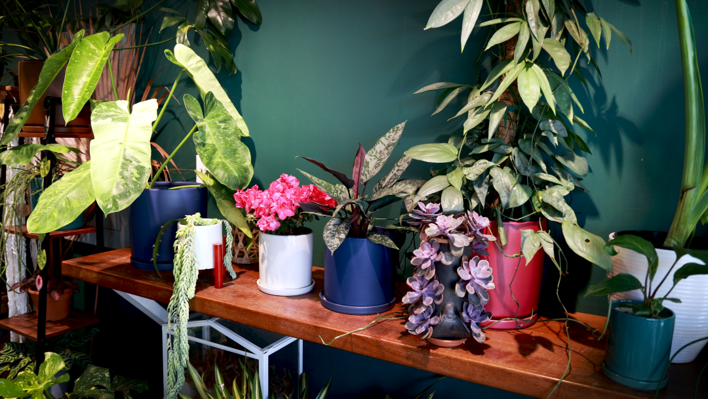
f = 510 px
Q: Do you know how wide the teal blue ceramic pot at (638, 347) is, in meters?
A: ~0.16 m
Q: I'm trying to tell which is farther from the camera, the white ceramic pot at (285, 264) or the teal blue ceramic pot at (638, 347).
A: the white ceramic pot
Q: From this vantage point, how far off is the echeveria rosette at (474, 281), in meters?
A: ~1.02 m
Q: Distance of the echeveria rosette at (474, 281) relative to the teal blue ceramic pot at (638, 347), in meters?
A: ~0.30 m
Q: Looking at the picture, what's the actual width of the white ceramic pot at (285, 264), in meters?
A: ~0.13 m
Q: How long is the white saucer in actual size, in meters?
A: ~0.14 m
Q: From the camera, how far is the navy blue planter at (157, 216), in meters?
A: ~1.44 m
